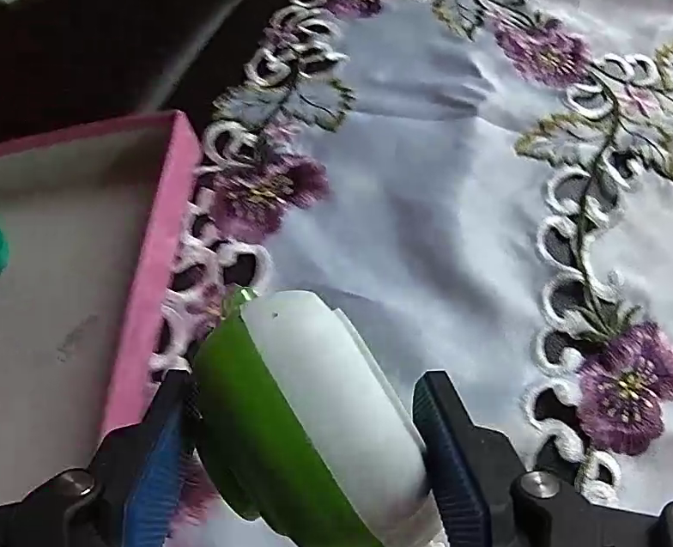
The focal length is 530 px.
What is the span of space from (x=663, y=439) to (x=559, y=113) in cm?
17.9

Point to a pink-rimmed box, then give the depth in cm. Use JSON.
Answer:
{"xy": [180, 191], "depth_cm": 24.2}

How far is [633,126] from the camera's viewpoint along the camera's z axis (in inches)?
10.07

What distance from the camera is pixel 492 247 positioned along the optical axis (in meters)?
0.228

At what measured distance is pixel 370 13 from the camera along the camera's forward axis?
1.083 ft

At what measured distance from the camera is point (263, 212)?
24.9cm

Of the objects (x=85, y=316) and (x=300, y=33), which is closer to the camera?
(x=85, y=316)

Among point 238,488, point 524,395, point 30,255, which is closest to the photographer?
point 238,488

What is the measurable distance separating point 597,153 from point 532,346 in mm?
118

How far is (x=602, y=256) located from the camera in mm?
219

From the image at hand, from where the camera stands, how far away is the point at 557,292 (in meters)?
0.214

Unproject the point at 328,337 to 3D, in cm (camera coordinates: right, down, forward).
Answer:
(-0.2, 1.3, 10.8)

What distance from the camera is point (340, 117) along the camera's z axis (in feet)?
0.912

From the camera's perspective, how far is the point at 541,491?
76mm

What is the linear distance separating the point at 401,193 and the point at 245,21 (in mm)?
203

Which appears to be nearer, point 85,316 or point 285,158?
point 85,316

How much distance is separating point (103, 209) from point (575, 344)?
0.239 m

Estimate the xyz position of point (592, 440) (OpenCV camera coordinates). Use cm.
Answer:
(9.8, 6.5, 17.9)
